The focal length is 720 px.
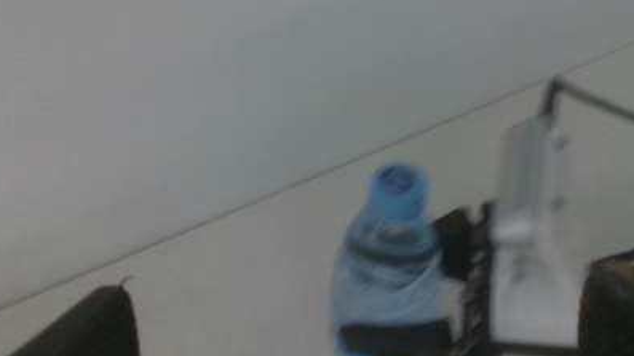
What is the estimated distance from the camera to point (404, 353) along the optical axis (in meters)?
0.407

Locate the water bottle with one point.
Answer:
[385,265]

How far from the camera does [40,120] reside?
0.518 m

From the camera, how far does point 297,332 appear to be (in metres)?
0.575

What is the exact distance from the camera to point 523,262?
0.347 metres

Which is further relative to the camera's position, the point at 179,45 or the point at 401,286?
the point at 179,45

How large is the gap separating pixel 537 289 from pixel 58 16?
0.343 m

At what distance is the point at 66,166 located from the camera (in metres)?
0.552

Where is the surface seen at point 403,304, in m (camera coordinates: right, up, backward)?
(0.049, -0.072, -0.412)

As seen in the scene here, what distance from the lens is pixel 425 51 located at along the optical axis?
0.661m

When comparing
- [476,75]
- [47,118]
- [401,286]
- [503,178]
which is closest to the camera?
[503,178]

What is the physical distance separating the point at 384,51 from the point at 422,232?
26.9cm

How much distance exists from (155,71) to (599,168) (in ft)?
1.387

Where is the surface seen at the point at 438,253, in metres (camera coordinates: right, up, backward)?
(0.071, -0.044, -0.425)

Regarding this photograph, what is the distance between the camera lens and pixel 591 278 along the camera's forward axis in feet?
0.378

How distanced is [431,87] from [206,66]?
24.1 cm

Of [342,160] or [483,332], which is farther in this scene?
[342,160]

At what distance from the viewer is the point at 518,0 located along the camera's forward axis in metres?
0.679
